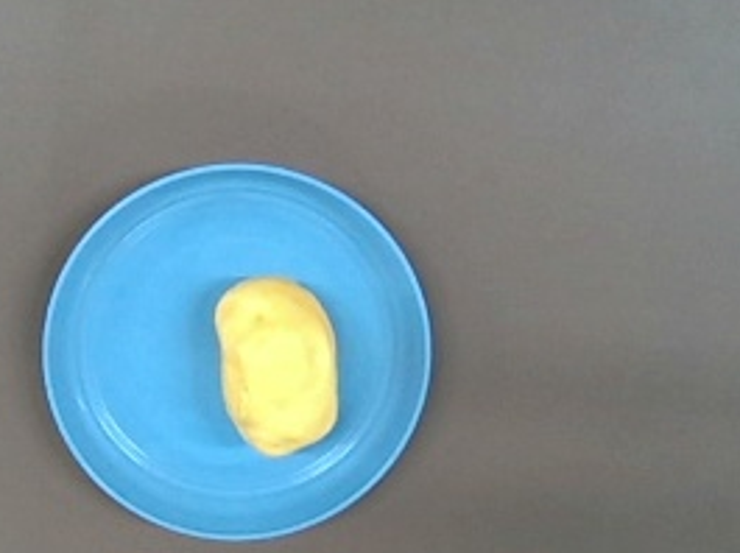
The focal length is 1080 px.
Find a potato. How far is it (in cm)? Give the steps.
Position in the image: (277, 344)
Edge pixels: (270, 276), (287, 454)
Size in pixels = √((287 - 270)² + (454 - 276)²) = 179 px
Physical size ≈ 9.1 cm
Depth = focal length × physical size / size in pixels = 1080 × 9.1 / 179 = 54.9 cm
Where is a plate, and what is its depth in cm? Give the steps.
Position in the image: (129, 347)
Edge pixels: (102, 488), (373, 217)
Size in pixels = √((373 - 102)² + (488 - 217)²) = 383 px
Physical size ≈ 20.0 cm
Depth = focal length × physical size / size in pixels = 1080 × 20.0 / 383 = 56.4 cm
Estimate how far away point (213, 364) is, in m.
0.572
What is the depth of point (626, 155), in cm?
55.8
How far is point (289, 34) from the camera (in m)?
0.544
